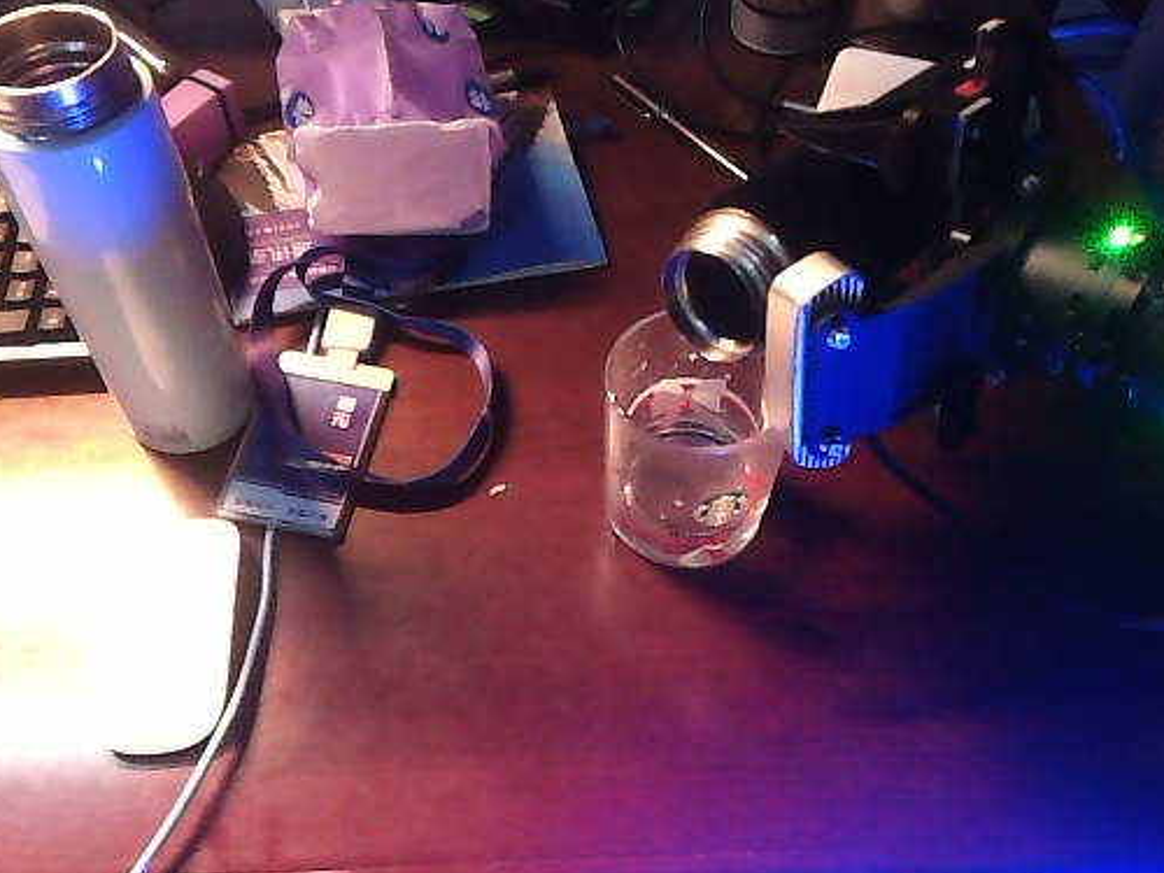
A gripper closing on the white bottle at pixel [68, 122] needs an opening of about 64 mm.
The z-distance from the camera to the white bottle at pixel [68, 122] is 369 mm.
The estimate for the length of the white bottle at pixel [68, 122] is 206 mm.
